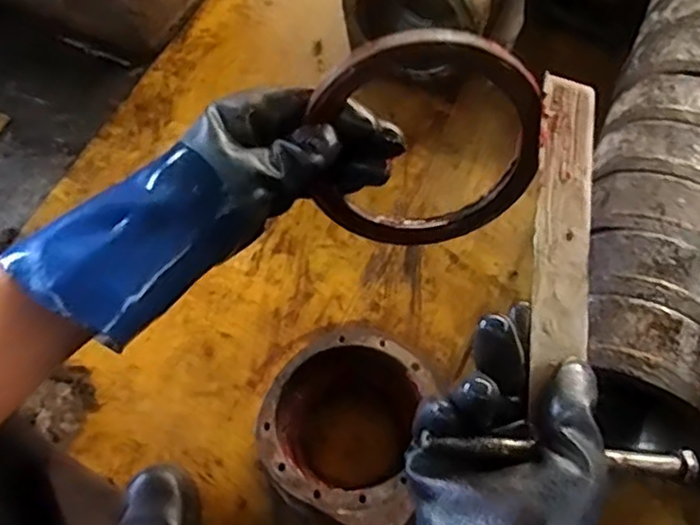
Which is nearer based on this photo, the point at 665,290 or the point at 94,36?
the point at 665,290

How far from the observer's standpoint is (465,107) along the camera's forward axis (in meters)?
1.14

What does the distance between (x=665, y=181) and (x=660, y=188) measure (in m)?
0.01

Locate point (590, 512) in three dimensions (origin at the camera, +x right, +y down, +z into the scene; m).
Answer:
(0.113, 0.118, 0.298)

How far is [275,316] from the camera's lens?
954 millimetres

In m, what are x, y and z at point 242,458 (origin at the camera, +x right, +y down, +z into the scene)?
(-0.135, 0.250, 0.855)

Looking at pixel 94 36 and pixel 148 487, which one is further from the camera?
pixel 94 36

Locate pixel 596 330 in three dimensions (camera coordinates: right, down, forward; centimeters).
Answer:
(26.5, 7.3, 68.7)

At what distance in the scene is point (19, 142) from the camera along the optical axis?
44.17 inches

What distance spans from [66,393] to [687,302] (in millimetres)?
755

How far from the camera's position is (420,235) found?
47.8 centimetres

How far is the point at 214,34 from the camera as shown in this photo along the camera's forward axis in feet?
4.01

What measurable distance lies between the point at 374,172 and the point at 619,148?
1.674ft

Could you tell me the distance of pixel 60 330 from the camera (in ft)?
1.24

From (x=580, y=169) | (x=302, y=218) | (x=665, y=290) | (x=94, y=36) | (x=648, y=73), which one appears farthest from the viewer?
(x=94, y=36)

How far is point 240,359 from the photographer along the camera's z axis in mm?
921

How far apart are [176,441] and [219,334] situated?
0.512 ft

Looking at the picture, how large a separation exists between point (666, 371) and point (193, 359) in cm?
60.3

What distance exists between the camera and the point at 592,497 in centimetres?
29.8

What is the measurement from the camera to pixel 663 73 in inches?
34.68

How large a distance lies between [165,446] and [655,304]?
0.61 metres

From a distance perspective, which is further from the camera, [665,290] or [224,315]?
[224,315]

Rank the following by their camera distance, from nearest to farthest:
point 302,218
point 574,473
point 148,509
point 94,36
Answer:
point 574,473 → point 148,509 → point 302,218 → point 94,36
